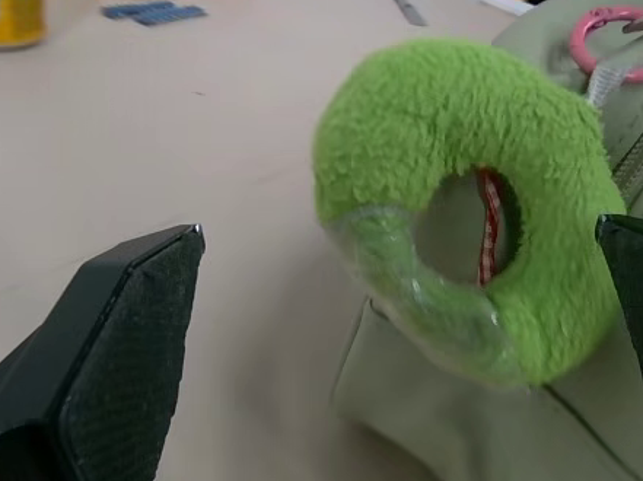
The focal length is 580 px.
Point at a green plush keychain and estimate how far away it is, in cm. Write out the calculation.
Pixel: (427, 112)
Edge pixels: (455, 370), (479, 43)
Apparent size = √((479 - 455)² + (370 - 43)²) = 328 px
True size ≈ 6.9 cm
Depth = focal length × true size / apparent size = 580 × 6.9 / 328 = 12.2 cm
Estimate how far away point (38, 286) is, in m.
0.23
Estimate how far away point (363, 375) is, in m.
0.17
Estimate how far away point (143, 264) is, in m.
0.08
